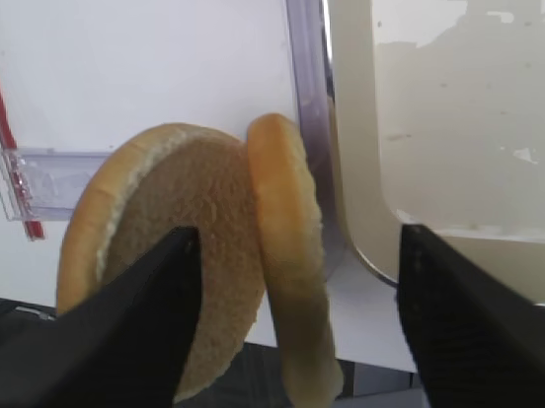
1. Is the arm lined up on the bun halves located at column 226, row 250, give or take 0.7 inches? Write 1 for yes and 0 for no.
0
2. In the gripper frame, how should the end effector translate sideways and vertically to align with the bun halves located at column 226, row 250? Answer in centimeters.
2.5 centimeters left, then 2.6 centimeters down
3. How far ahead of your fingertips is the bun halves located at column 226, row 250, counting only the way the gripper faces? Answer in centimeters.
4.4 centimeters
